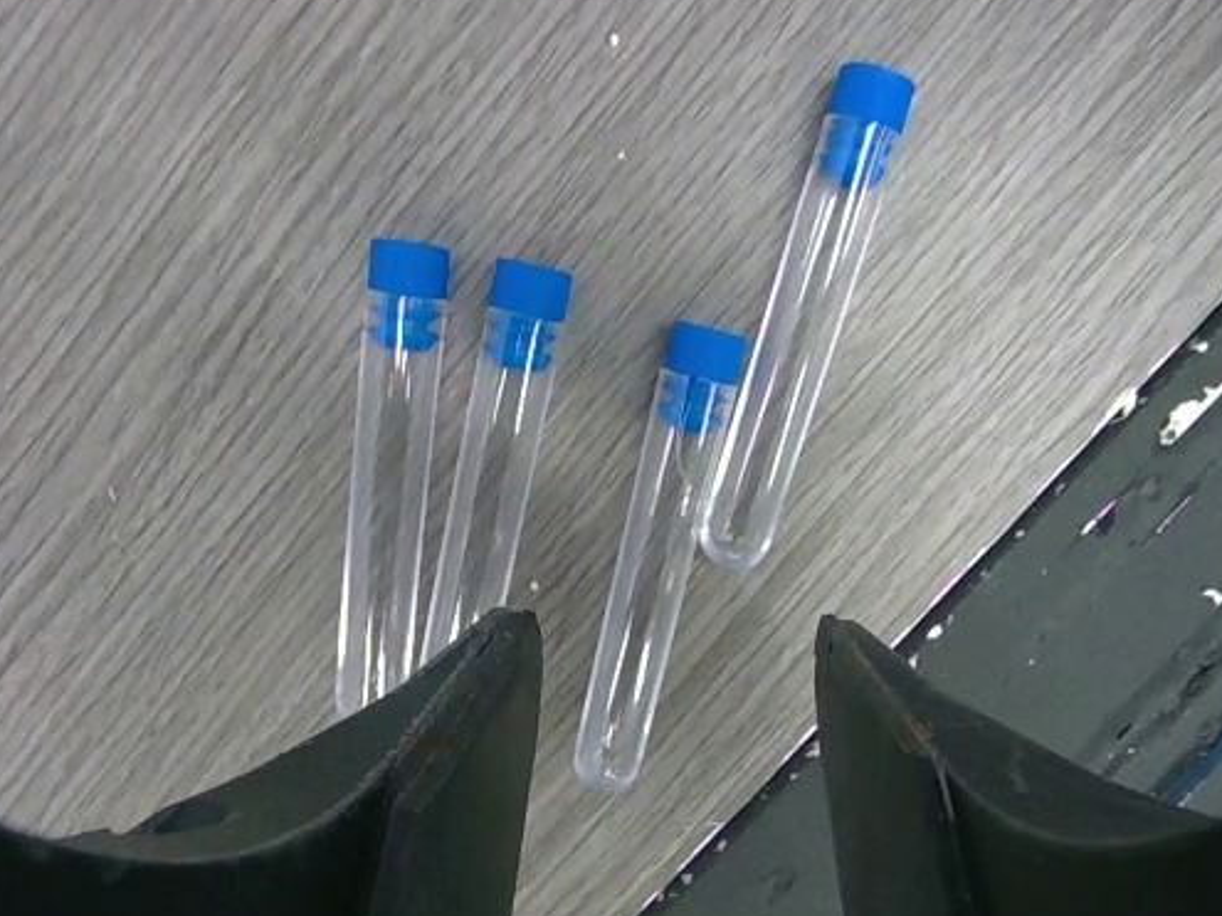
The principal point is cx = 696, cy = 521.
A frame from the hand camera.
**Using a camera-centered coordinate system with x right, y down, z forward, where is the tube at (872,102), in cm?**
(2.8, -6.5, 15.0)

